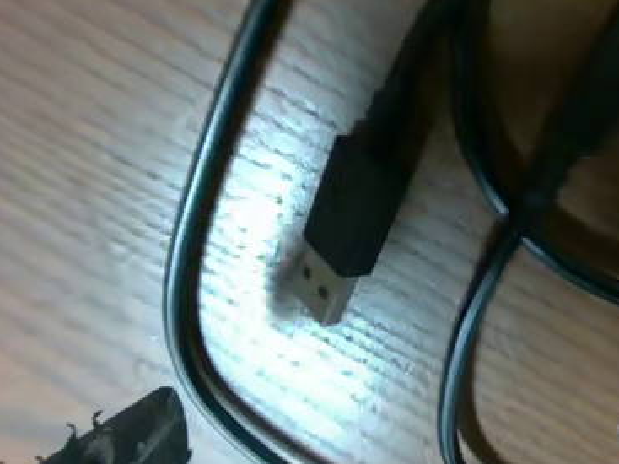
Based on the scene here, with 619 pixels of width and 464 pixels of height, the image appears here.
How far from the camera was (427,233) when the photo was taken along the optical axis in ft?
0.337

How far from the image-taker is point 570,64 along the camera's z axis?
8.5 centimetres

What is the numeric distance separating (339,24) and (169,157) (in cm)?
4.3

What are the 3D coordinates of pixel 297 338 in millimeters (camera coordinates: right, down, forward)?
(-2, 23, 120)

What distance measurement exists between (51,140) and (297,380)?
0.071 m

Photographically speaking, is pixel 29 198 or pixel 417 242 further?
pixel 29 198

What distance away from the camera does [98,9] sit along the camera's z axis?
107 mm

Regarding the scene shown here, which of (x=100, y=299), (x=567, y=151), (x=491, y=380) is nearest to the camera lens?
(x=567, y=151)

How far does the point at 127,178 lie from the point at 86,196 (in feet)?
0.036

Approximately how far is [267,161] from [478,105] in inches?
1.61

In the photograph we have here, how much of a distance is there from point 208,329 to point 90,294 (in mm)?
29

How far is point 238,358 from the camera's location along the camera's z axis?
0.415 ft

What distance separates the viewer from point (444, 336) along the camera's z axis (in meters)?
0.109

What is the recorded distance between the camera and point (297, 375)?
123 millimetres

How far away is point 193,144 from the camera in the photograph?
11.1 centimetres

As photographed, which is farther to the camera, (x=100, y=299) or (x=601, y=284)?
(x=100, y=299)

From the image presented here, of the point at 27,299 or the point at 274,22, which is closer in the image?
the point at 274,22

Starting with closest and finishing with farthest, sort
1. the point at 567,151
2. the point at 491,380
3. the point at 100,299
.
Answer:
the point at 567,151
the point at 491,380
the point at 100,299

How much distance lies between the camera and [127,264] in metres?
0.126

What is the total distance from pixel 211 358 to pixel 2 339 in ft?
0.179

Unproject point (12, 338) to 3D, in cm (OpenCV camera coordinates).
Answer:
(-7.1, 2.6, 14.4)

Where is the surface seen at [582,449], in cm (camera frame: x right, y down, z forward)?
(5.9, 4.7, 10.9)

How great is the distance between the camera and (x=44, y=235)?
129 millimetres
